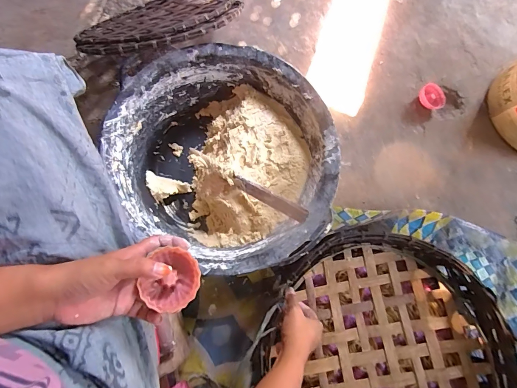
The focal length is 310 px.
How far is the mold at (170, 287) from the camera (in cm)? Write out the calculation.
Edges: (167, 245), (167, 314)
Physical size ≈ 7.2 cm
Size in pixels = 314 - 245 = 69 px
Distance from the camera = focal length · physical size / size in pixels = 310 · 7.2 / 69 = 32.3 cm
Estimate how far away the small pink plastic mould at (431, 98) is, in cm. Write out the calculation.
Edges: (417, 97), (446, 97)
Physical size ≈ 7.1 cm
Size in pixels = 446 - 417 = 29 px
Distance from the camera = focal length · physical size / size in pixels = 310 · 7.1 / 29 = 75.9 cm
